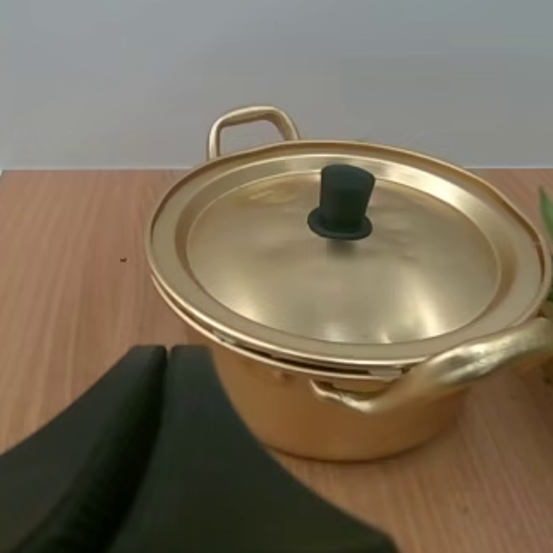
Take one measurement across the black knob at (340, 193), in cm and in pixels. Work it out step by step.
Actual span ≈ 3.1 cm
Edge pixels: (339, 239), (342, 165)
Apparent span = √((342 - 339)² + (239 - 165)²) = 74 px
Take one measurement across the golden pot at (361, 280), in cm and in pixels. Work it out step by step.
Actual span ≈ 18.6 cm
Edge pixels: (243, 108), (453, 416)
Apparent span = √((453 - 243)² + (416 - 108)²) = 373 px
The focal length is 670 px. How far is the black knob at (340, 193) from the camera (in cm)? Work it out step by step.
Depth = focal length × actual span / apparent span = 670 × 3.1 / 74 = 28.1 cm
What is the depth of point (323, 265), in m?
0.265
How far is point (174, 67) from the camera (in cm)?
45.7
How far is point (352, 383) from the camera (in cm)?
22.3
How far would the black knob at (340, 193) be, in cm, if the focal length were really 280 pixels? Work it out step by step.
Depth = focal length × actual span / apparent span = 280 × 3.1 / 74 = 11.7 cm
